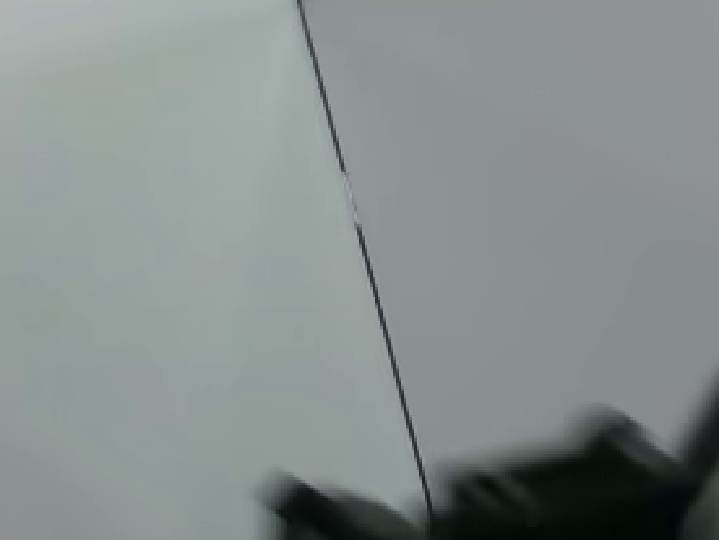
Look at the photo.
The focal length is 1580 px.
Question: the spot at (48, 444) or the spot at (87, 37) nearer to camera
Answer: The spot at (48, 444).

Question: What depth does the camera see the spot at (420, 152) at?
Answer: 101.5 centimetres.

Question: Looking at this photo, is the spot at (199, 528) or the spot at (579, 82) farther from where the picture was taken?
Answer: The spot at (579, 82).

Question: how about the spot at (405, 270), is it farther than 50 centimetres from the camera
Answer yes or no.
Answer: Yes.

Question: Estimate the camera's range to the spot at (269, 324).
Answer: 87.0 centimetres.

Question: what is distance between the spot at (405, 270) and the spot at (579, 82)
Answer: 14.9 centimetres.

